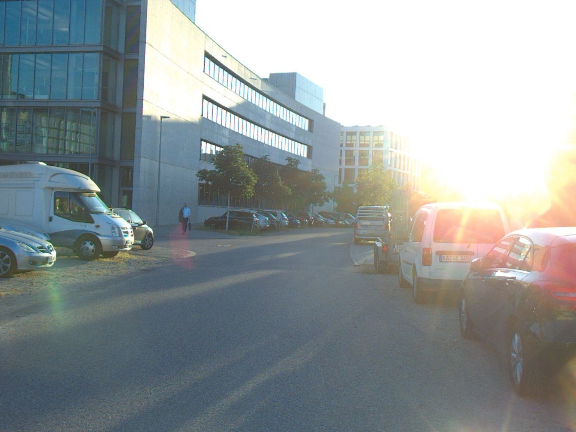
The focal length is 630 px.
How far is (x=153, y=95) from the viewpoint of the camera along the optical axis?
41.3 m

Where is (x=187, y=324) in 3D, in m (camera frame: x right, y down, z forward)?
(-1.44, 1.47, 8.96)

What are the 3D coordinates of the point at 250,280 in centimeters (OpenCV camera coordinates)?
(-90, 149, 1525)

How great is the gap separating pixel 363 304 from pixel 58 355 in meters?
5.94

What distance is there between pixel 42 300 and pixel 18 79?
3576 centimetres

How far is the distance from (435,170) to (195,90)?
20.2 m

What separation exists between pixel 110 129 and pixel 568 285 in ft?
134

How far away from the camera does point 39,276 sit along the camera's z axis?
14415 millimetres

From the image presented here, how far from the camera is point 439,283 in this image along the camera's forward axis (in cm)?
1102

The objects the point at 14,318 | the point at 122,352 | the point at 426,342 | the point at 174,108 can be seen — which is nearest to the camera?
the point at 122,352

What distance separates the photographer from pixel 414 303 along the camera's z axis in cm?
1176

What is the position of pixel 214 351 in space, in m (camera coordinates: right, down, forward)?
(-0.85, 1.49, 7.28)

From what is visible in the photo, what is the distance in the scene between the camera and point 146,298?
1149cm

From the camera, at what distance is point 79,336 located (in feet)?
26.1

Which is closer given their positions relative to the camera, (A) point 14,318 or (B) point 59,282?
(A) point 14,318

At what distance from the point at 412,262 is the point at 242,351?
5.96m

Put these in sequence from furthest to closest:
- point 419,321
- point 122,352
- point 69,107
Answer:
point 69,107 → point 419,321 → point 122,352

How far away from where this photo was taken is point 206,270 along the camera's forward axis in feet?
57.8

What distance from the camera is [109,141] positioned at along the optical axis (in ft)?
140

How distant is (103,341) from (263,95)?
6332 cm

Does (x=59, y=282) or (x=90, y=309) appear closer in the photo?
(x=90, y=309)

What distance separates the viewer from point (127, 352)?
7002 millimetres

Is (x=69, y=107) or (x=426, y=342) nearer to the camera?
(x=426, y=342)
